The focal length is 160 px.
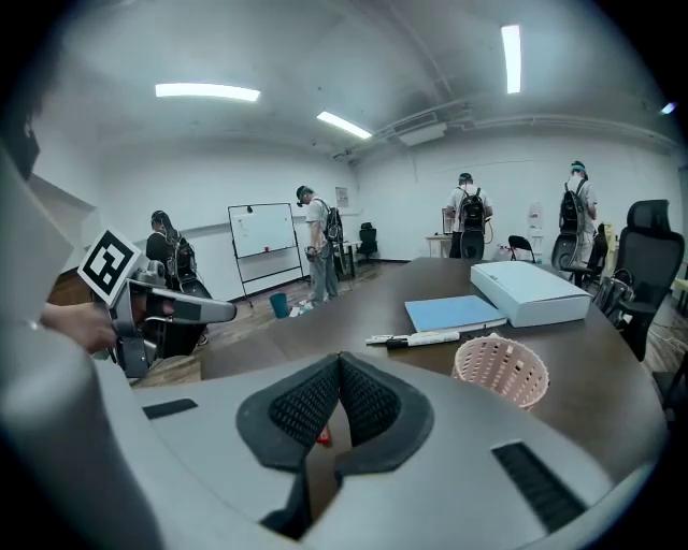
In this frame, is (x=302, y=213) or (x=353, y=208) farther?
(x=353, y=208)

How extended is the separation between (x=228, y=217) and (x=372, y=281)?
119.26 inches

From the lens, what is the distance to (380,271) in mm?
3754

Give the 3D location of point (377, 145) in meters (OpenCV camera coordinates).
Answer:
(0.983, -3.523, 3.751)

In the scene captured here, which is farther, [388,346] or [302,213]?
[302,213]

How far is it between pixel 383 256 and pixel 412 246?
0.911 m

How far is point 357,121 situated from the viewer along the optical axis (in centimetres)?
269.1

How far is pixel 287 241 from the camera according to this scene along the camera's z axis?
324.4cm

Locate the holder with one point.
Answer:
(501, 374)

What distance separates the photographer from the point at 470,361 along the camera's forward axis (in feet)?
0.442

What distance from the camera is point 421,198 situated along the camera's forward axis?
3.397m

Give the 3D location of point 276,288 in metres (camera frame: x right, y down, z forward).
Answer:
(-1.390, 0.329, 3.303)

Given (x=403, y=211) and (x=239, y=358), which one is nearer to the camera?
(x=239, y=358)

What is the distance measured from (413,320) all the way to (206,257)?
3229mm

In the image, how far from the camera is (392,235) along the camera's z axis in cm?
417.2

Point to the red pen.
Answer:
(324,438)

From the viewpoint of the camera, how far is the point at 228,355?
0.291m

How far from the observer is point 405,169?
136.37 inches

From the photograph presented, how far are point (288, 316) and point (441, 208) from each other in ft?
12.167
